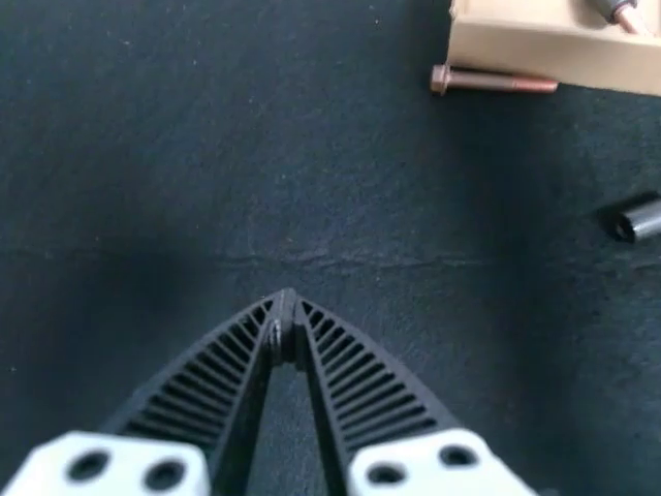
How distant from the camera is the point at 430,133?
0.284 m

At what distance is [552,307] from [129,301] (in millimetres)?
227

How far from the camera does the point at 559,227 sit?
26.1 centimetres

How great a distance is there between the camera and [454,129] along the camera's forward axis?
28.3cm

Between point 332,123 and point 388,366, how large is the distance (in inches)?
8.64

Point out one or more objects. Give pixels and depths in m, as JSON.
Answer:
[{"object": "bench", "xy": [208, 155], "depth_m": 0.286}, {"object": "sleeve", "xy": [634, 219], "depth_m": 0.251}, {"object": "loose bolt", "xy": [494, 80], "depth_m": 0.283}]

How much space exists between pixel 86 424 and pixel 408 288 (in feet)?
0.592

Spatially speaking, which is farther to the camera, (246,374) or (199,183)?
(199,183)

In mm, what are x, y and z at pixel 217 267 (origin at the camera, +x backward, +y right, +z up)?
(-265, -58, -14)

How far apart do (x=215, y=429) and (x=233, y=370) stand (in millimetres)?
16

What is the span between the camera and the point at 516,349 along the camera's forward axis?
0.795ft

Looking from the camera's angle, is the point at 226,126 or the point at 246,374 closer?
the point at 246,374

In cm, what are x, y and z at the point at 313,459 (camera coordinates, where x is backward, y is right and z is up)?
(-22.8, -0.3, -10.5)

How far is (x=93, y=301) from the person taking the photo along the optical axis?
10.28 inches

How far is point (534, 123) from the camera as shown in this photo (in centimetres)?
28.1

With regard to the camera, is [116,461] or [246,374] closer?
[116,461]

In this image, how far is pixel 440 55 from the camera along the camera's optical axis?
0.983 ft

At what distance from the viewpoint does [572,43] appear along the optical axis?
0.829 feet
